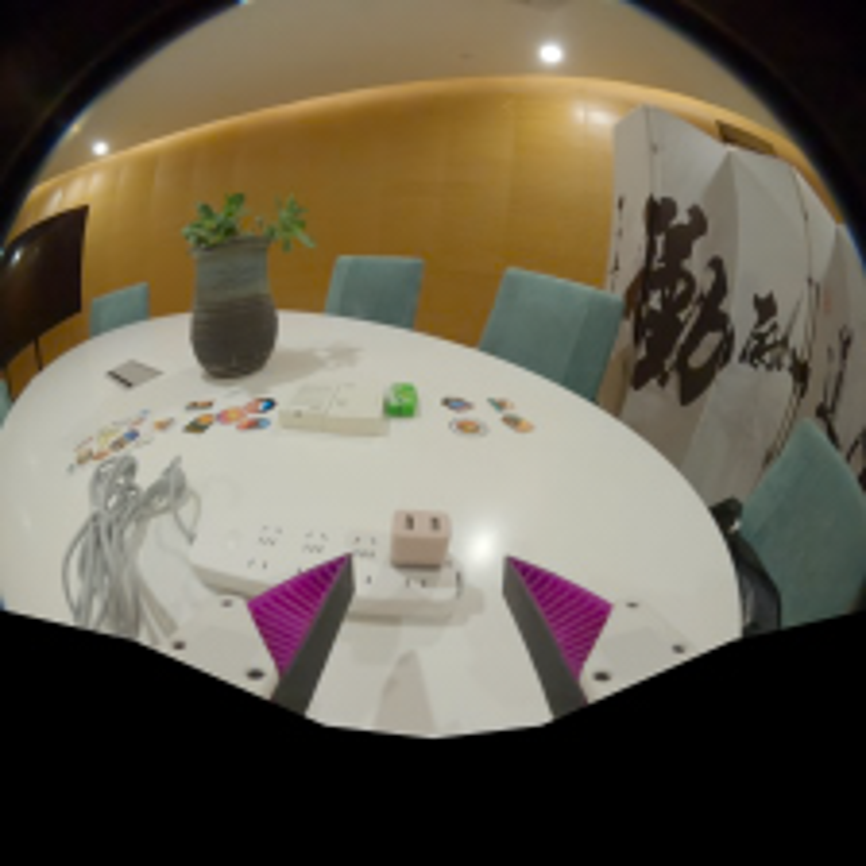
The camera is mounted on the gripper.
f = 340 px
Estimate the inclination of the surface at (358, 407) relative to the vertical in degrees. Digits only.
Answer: 89
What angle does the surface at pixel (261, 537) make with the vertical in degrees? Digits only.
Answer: 88
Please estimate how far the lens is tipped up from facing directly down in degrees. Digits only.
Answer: 60
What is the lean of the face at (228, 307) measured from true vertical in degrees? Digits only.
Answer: 13
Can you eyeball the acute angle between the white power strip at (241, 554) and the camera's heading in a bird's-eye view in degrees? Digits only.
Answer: 86
